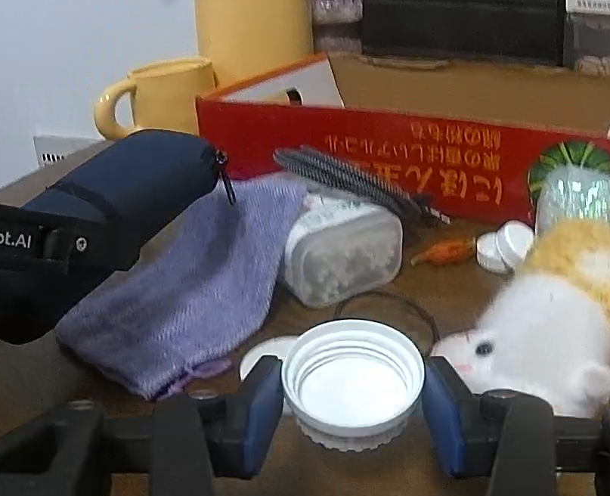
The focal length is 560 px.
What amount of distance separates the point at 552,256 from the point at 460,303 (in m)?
0.08

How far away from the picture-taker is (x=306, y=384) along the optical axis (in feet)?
0.46

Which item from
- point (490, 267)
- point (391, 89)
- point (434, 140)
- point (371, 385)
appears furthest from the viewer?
point (391, 89)

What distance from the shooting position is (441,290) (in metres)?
0.29

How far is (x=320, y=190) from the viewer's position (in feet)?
1.02

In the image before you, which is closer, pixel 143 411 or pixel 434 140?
pixel 143 411

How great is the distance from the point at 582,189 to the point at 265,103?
8.98 inches

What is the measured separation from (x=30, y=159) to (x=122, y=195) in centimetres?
135.7

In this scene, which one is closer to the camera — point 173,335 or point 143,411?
point 143,411

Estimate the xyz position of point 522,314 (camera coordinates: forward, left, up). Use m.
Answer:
(0.193, -0.078, -0.024)

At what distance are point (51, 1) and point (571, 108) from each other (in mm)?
1139

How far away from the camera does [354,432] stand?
12.8cm

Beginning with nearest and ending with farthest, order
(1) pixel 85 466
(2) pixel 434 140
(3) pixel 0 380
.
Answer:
(1) pixel 85 466 < (3) pixel 0 380 < (2) pixel 434 140

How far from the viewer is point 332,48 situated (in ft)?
2.42

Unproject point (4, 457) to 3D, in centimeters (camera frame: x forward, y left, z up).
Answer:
(7.4, 4.7, -3.2)

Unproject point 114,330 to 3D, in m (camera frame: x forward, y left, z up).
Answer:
(0.263, 0.093, -0.040)

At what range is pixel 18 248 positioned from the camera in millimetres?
160

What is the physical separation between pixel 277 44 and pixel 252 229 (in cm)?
38.4

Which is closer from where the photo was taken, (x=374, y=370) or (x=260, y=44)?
(x=374, y=370)

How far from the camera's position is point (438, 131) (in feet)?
1.13

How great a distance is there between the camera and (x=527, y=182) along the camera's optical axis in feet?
1.08

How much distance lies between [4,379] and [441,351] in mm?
210

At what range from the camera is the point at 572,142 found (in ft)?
1.00
